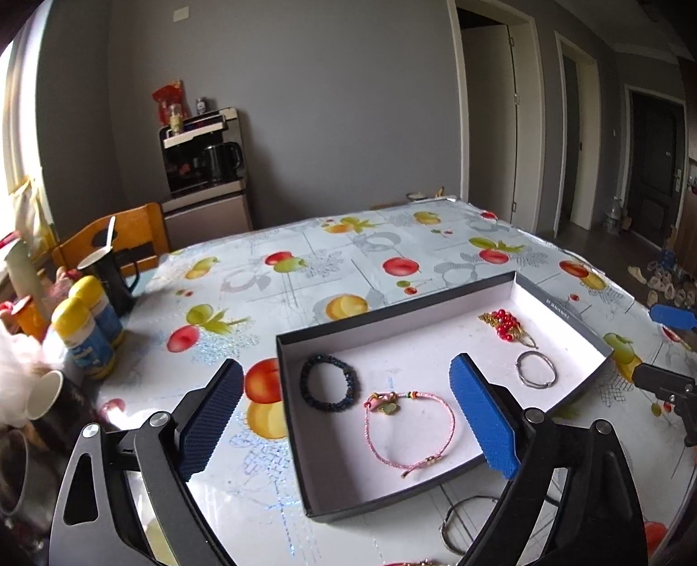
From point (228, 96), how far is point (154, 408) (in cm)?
136.0

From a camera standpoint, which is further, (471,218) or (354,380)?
(471,218)

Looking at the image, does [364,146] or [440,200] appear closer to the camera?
[440,200]

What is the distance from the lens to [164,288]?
0.435 metres

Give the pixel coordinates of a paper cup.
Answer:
[44, 395]

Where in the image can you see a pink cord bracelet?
(408,431)

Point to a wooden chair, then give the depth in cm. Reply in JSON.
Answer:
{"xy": [121, 239], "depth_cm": 55.3}

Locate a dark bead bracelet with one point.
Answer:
[327,388]

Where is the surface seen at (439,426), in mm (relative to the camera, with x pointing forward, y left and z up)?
(193, -73, -114)

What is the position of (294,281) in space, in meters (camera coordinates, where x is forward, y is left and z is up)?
(0.414, 0.081, 0.002)

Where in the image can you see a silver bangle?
(536,376)

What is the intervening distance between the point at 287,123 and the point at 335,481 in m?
1.413

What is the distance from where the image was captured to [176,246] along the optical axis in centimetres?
96.9

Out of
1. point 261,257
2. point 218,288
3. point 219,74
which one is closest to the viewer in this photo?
point 218,288

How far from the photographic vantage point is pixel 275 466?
0.177 m

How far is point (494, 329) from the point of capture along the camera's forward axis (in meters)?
0.277

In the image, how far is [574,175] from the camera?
2.227m

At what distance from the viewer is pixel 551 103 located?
1441 mm

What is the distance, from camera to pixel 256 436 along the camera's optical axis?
0.662 feet

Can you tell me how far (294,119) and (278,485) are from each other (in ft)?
4.649

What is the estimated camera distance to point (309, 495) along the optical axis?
0.138 m

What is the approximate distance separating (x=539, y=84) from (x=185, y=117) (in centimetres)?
239.8

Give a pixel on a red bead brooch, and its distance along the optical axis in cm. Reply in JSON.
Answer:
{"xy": [506, 322], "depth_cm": 27.0}
